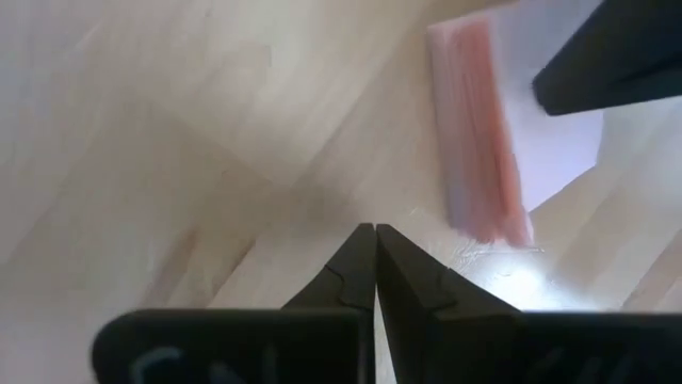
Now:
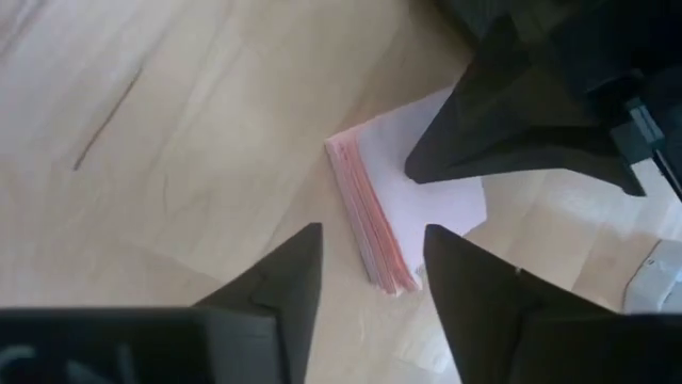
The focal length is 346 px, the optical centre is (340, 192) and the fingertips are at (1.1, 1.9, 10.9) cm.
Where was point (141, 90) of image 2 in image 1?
out of view
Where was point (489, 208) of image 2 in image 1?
[601, 149]
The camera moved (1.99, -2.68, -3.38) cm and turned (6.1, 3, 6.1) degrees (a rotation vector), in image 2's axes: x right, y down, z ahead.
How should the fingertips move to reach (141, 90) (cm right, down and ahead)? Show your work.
Match in image 1: out of view, so can't triangulate
Depth: about 10.7 cm
Right of the camera = (x - centre x) * depth / focal length = (141 - 340) * 10.7 / 346 = -6.2 cm
Down from the camera = (y - centre y) * depth / focal length = (90 - 192) * 10.7 / 346 = -3.2 cm
Offset = (right, down, depth) - fingertips = (-6.2, -3.2, 10.7) - (1.1, 1.9, 10.9) = (-7.3, -5.1, -0.2) cm
Would closing now pinch that exact spot? no
